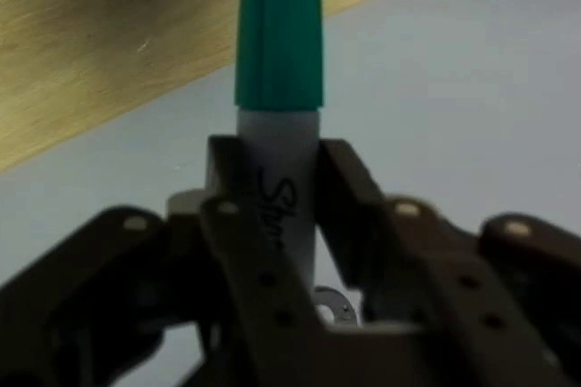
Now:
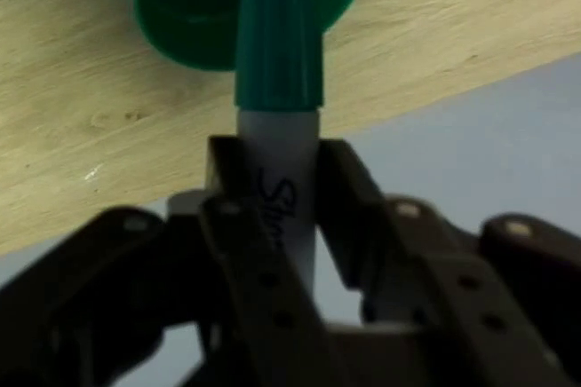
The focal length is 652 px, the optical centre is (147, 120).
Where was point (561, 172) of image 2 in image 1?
[548, 67]
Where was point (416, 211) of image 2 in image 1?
on the gripper
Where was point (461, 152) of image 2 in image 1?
[456, 60]
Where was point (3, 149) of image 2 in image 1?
[70, 17]
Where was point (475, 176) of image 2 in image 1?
[472, 79]
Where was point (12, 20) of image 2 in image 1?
out of view
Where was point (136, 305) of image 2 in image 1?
on the gripper
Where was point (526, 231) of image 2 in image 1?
on the gripper
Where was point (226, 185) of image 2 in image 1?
on the gripper
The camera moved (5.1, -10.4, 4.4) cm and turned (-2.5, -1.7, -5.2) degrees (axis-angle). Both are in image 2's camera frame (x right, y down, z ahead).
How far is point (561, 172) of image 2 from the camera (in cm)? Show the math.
Match in image 1: (548, 67)
Lens distortion: small
Without the rotation = (548, 67) rotated by (2.5, 1.7, 5.2) degrees = (581, 75)
Parallax in y = 75 - 172 = -97 px
Pixels from centre = 75 - 120 = -45 px
Depth = (focal length × move down - pixels from centre × move ahead) / parallax = (652 × (-10.4) - (-45) × 4.4) / (-97) = (-6780.8 - (-198)) / (-97) = -6582.8 / (-97) = 67.9 cm
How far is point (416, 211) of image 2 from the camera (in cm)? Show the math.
Match in image 1: it moves with the camera, so can't triangulate
Depth by eye ≈ 12.6 cm
